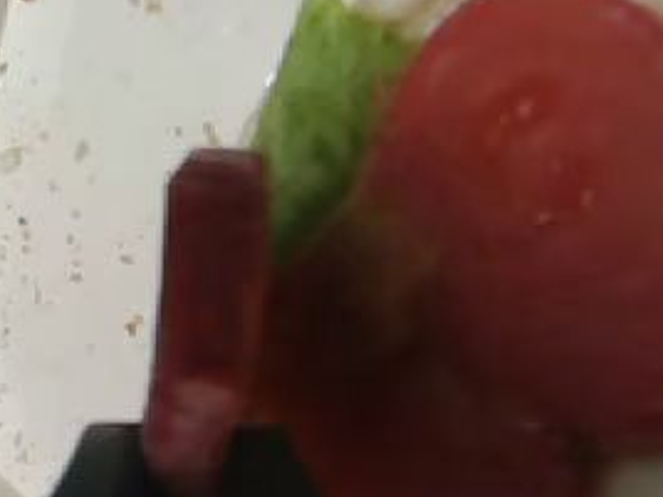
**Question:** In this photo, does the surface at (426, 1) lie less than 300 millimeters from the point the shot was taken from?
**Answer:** yes

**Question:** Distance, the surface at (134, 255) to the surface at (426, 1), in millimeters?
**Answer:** 81 millimeters

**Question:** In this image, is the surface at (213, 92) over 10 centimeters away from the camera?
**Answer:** yes

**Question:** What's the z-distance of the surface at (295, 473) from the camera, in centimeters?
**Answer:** 10.7 centimeters

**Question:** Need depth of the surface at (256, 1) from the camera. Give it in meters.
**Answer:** 0.191 meters

